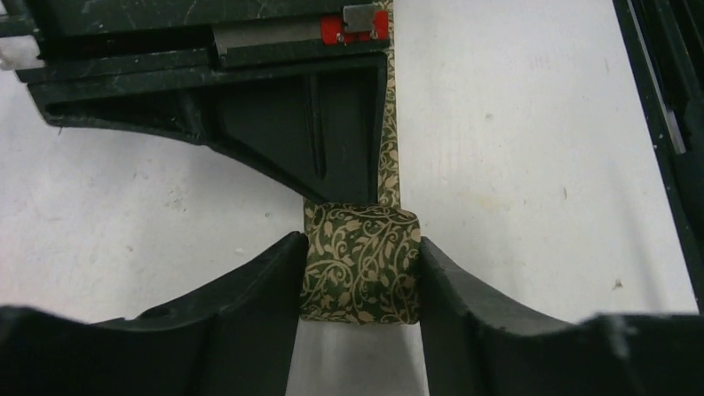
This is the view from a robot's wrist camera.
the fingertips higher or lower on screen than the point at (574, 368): Higher.
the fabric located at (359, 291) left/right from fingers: Right: 1 mm.
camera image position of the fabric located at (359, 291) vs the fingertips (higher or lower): Lower.
